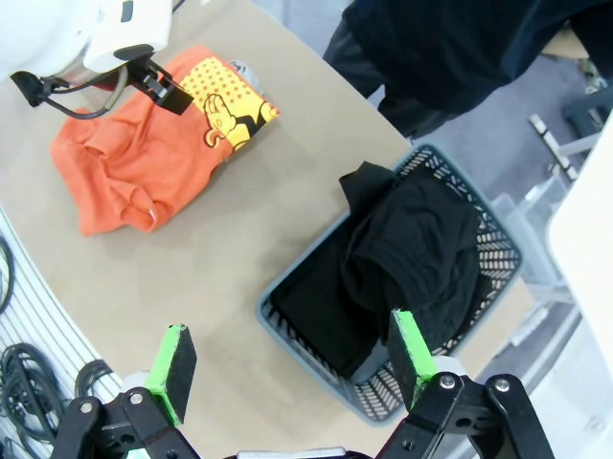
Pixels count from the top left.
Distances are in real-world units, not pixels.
The direct distance between the spot at pixel x=329, y=38 and the spot at pixel x=164, y=299 works out to 56.8 inches.
The direct distance between the spot at pixel x=546, y=22 and the spot at pixel x=155, y=32 works out to 18.7 inches.
The direct distance between the spot at pixel x=551, y=388 and the spot at pixel x=157, y=205 works out to 72.1 inches.
The depth of the spot at pixel x=329, y=38 exceeds that of the spot at pixel x=155, y=32 by 48.7 inches.
From the viewpoint of this photo, the spot at pixel x=164, y=299 is 19.1 inches away.
From the viewpoint of this photo, the spot at pixel x=546, y=22 is 12.8 inches away.
